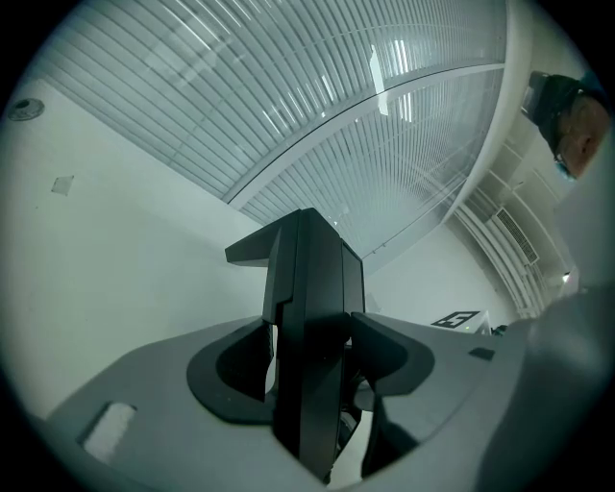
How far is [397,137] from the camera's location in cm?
37.9

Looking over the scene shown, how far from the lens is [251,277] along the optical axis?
25.2 cm

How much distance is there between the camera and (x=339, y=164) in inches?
15.60

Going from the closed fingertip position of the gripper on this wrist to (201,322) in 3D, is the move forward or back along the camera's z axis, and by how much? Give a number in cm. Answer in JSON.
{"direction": "forward", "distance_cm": 2.0}

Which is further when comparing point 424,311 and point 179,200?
point 424,311

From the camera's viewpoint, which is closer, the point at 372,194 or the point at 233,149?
the point at 233,149

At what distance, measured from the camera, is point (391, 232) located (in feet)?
3.442

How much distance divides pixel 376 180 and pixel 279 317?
23.34 inches

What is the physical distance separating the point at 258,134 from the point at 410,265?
2430mm

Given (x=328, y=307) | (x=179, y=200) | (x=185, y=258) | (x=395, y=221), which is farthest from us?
(x=395, y=221)

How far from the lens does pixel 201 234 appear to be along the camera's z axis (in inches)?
7.84

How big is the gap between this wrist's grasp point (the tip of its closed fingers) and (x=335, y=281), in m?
0.028

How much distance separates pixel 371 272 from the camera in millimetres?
1905

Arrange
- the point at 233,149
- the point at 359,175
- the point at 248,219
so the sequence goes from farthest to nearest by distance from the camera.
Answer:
1. the point at 359,175
2. the point at 248,219
3. the point at 233,149

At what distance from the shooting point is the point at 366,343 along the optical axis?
8.7 centimetres

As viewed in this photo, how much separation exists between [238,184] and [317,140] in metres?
0.206

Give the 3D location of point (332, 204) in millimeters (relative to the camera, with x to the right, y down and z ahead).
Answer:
(86, -151, 522)

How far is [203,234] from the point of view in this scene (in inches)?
7.97

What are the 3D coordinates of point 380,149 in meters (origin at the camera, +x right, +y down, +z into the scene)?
(0.234, -0.314, 0.398)

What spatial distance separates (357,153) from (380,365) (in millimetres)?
483

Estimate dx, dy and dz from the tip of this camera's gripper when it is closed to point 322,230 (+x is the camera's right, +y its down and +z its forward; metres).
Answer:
(0.003, -0.065, 0.005)

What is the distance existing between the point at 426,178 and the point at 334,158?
676 mm

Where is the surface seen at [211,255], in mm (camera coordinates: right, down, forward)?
(-150, 16, 200)

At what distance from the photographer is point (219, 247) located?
0.223 meters

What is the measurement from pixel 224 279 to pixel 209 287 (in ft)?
0.106

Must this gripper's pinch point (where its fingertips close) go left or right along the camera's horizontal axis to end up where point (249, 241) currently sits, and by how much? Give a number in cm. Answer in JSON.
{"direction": "left", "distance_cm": 6.5}
